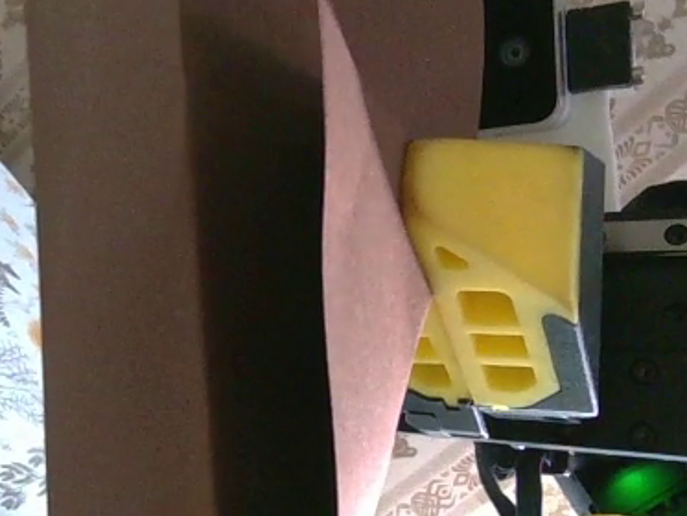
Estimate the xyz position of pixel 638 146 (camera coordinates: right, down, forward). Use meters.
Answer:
(0.257, -0.097, 0.651)

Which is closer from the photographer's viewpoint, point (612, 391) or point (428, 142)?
point (428, 142)

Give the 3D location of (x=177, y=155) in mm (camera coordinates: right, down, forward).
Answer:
(-18, -11, 76)

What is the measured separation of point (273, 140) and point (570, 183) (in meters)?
0.07

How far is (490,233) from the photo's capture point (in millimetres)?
126

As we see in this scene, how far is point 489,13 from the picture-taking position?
20.7 centimetres

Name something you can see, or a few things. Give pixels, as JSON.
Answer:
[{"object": "folded sheet", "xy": [163, 316]}]

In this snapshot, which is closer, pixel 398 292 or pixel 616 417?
pixel 398 292

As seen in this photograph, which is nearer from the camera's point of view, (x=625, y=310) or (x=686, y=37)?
(x=625, y=310)

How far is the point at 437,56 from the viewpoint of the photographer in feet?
0.44

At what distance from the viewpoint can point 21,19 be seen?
2.308ft

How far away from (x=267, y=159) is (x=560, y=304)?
0.07 m

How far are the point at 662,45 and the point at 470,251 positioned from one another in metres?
0.60

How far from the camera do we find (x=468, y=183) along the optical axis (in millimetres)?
127

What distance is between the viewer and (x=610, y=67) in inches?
7.85

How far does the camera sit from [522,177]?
13.1cm

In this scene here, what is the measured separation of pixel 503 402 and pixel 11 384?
38.6 centimetres

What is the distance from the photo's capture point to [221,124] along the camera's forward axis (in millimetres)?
79
